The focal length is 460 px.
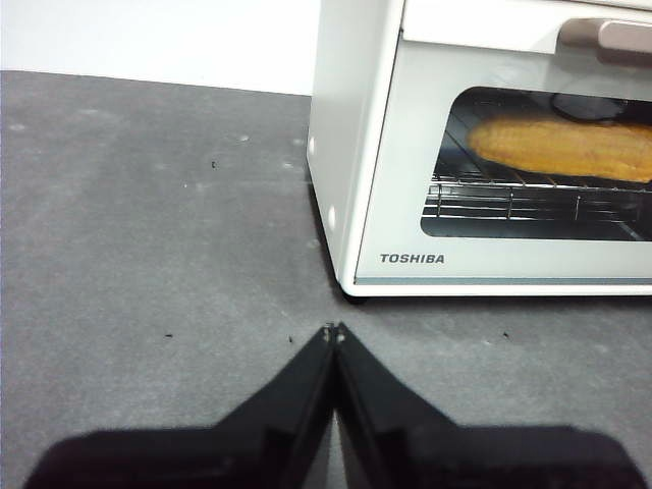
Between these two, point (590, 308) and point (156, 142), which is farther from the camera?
point (156, 142)

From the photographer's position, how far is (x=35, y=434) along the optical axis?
0.713 ft

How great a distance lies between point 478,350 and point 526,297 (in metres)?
0.079

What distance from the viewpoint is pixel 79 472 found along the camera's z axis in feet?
0.170

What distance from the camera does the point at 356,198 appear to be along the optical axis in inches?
9.96

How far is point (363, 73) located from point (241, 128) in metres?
0.353

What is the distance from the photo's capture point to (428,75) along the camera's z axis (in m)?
0.216

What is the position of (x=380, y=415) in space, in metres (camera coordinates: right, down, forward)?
(0.008, 0.030, 0.081)

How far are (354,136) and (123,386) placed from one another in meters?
0.180

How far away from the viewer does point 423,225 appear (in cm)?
26.8

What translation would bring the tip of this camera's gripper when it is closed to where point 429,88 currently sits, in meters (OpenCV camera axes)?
(0.044, -0.104, 0.096)

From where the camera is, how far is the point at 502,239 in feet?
0.926

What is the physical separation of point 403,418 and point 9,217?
383 mm

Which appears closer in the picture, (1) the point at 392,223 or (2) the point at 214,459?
(2) the point at 214,459

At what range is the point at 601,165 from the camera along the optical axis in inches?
10.42

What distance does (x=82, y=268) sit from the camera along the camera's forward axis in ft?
1.038

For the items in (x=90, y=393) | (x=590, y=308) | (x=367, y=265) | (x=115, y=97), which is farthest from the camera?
(x=115, y=97)

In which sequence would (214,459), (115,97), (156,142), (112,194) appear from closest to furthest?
1. (214,459)
2. (112,194)
3. (156,142)
4. (115,97)

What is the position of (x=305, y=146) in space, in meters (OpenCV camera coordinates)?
(-0.033, -0.116, 0.540)

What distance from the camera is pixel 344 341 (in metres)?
0.115

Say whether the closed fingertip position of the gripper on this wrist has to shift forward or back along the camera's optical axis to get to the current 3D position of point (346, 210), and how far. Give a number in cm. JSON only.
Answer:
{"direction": "forward", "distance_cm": 14.1}

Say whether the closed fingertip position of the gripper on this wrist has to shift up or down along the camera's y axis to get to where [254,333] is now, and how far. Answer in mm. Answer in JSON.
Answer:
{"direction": "down", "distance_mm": 25}

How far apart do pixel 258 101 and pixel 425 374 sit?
50.2 centimetres

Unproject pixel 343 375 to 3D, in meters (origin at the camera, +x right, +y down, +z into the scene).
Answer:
(0.002, 0.028, 0.100)

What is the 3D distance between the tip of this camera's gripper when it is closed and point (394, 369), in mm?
162

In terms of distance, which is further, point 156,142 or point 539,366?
point 156,142

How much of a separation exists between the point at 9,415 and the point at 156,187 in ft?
0.777
